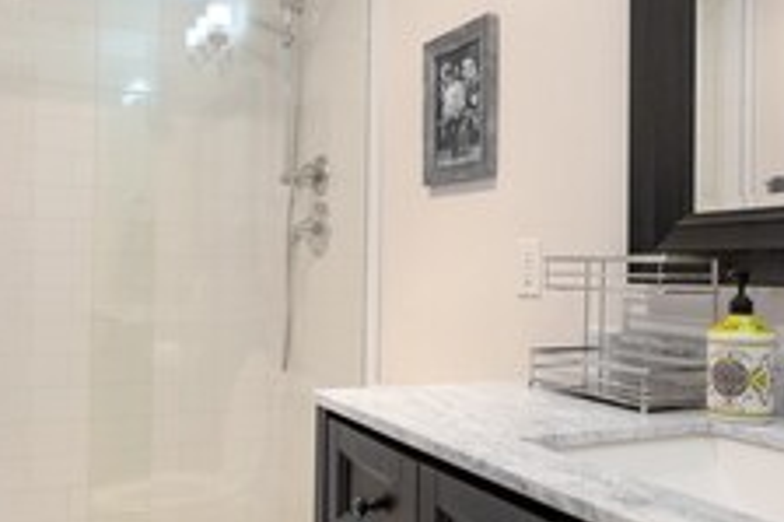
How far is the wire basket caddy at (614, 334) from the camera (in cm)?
140.3
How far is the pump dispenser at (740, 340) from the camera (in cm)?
118.7
